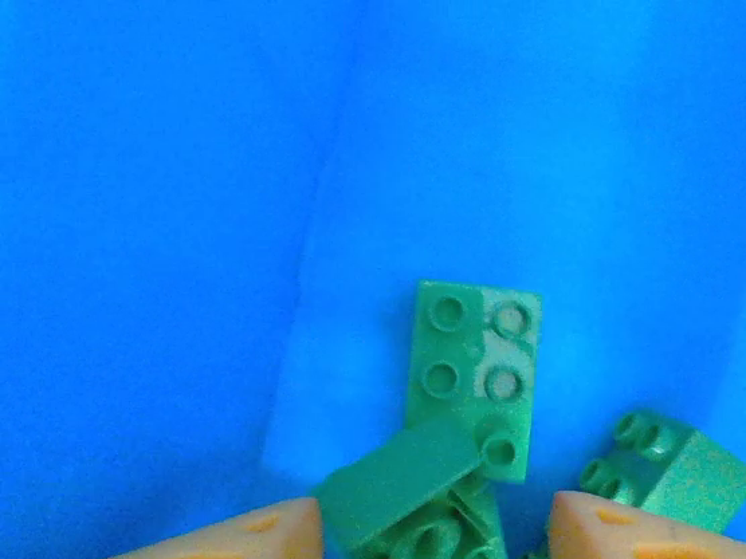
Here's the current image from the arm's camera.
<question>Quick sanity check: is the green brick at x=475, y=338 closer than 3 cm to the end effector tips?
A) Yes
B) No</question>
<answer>B)</answer>
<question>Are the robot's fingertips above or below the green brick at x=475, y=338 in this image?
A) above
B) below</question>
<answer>B)</answer>
